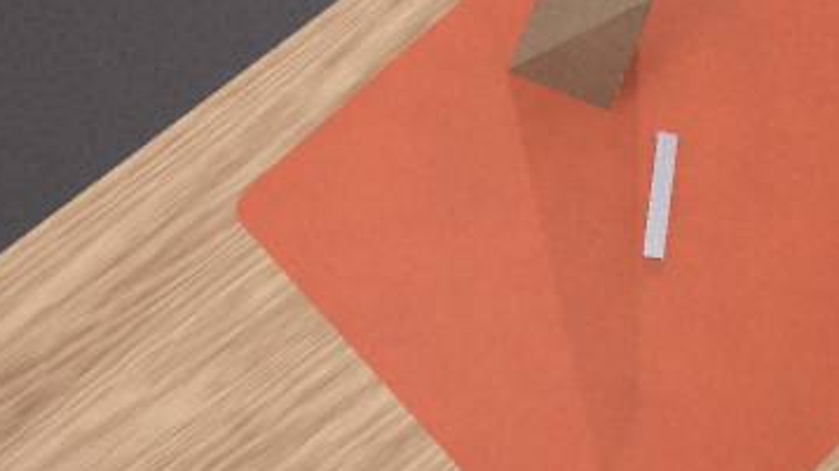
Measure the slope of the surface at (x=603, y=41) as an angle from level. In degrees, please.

90

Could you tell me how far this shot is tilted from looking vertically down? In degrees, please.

8

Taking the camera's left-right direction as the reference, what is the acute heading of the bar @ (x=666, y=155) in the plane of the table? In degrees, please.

81

